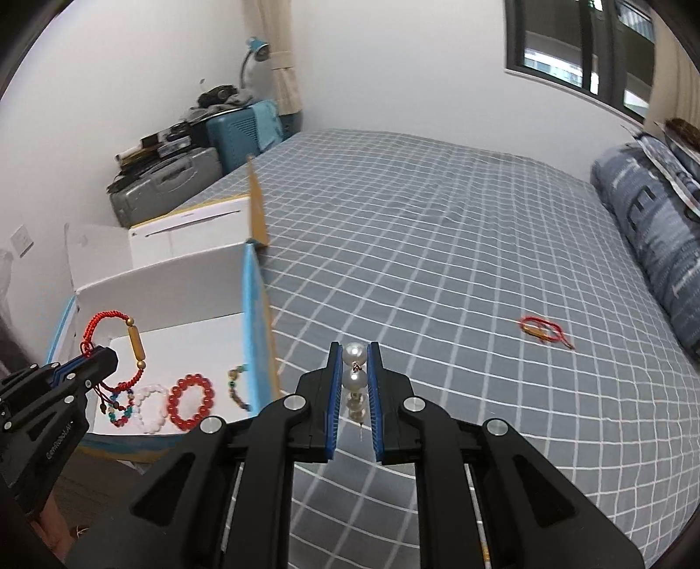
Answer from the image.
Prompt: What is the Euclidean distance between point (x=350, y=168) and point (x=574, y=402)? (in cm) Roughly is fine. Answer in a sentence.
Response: In the real scene, point (x=350, y=168) and point (x=574, y=402) are separated by 90 cm, point to point.

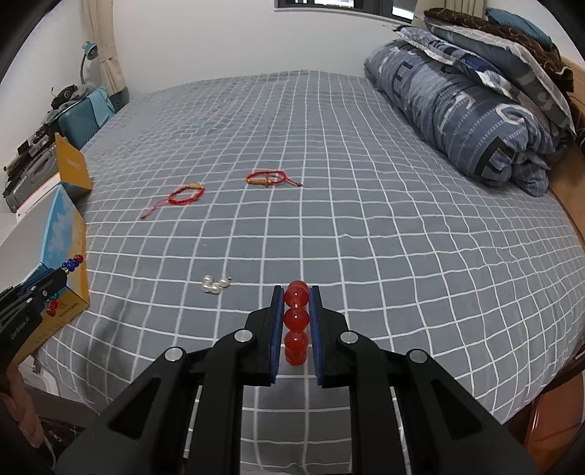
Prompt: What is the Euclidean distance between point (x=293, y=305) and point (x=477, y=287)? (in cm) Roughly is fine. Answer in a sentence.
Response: In the real scene, point (x=293, y=305) and point (x=477, y=287) are separated by 29 cm, point to point.

